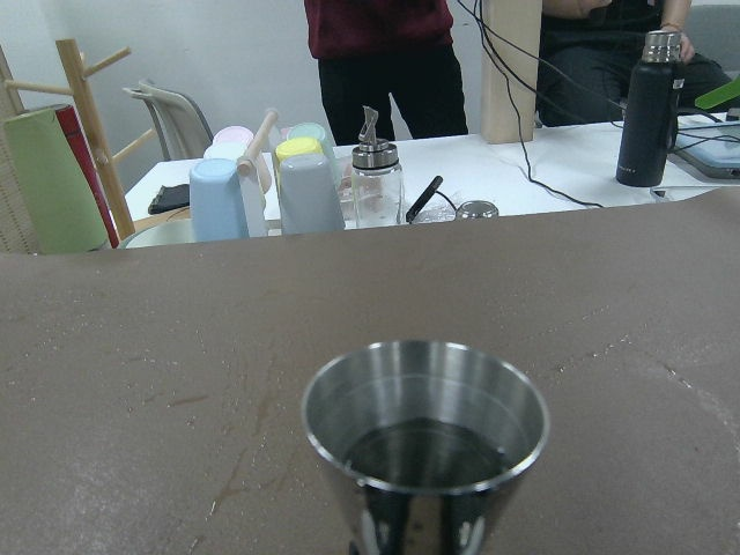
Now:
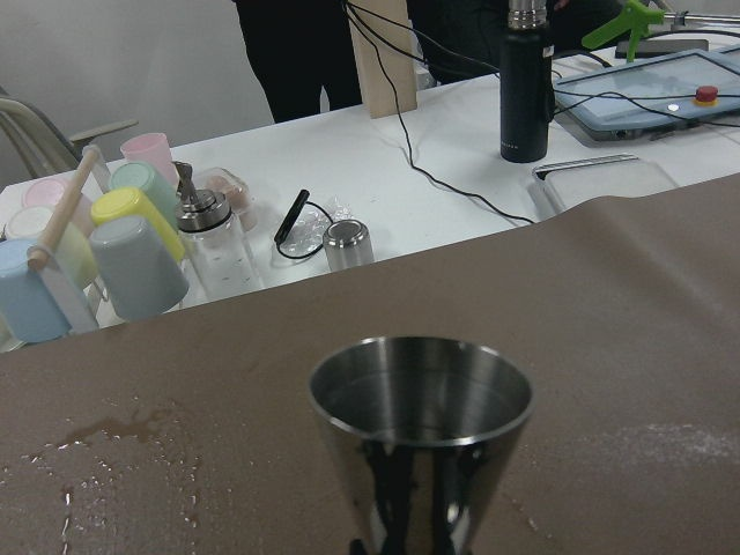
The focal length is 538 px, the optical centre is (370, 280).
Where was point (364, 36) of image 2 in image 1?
[496, 66]
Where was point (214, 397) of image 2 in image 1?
[386, 282]
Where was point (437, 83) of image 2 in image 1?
[551, 127]
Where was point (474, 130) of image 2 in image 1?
[589, 159]
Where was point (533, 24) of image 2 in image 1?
[666, 59]
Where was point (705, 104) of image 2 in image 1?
out of view
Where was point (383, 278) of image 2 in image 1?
[529, 224]
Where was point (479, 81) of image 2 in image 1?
[593, 126]
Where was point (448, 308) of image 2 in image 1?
[592, 247]
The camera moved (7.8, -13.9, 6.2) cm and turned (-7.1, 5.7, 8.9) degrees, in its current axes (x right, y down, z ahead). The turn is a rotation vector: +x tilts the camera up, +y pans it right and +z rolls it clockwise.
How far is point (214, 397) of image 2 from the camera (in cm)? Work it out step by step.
In image 1: (386, 282)
Lens distortion: small
Without the rotation = (386, 282) rotated by (7.1, -5.7, -8.9) degrees = (327, 217)
Parallax in y = 217 - 397 = -180 px
Pixels from centre = 217 - 280 = -63 px
Depth = (focal length * move down - pixels from centre * move ahead) / parallax = (538 * (-13.9) - (-63) * 6.2) / (-180) = (-7478.2 - (-390.6)) / (-180) = -7087.6 / (-180) = 39.4 cm
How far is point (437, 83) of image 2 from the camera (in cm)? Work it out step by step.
In image 1: (551, 127)
Lens distortion: small
Without the rotation = (551, 127) rotated by (7.1, -5.7, -8.9) degrees = (469, 34)
Parallax in y = 34 - 83 = -49 px
Pixels from centre = 34 - 280 = -246 px
Depth = (focal length * move down - pixels from centre * move ahead) / parallax = (538 * (-13.9) - (-246) * 6.2) / (-49) = (-7478.2 - (-1525.2)) / (-49) = -5953 / (-49) = 121.5 cm
